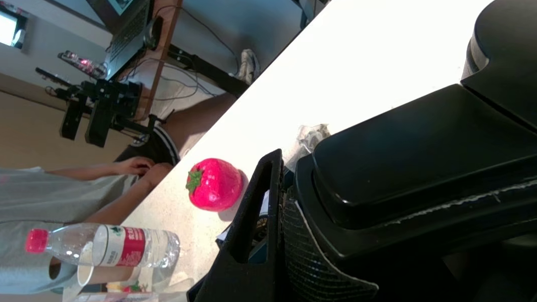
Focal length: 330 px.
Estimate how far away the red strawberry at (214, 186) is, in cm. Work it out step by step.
Actual span ~ 7.5 cm
Endpoints: (208, 211), (221, 159)
Span in the image = sqrt((221 - 208)**2 + (211 - 159)**2) = 54 px
Distance from the camera = focal length * actual span / span in the image = 330 * 7.5 / 54 = 45.8 cm
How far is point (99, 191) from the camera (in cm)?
105.0
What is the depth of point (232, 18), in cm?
159.4
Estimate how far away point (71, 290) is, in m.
0.914
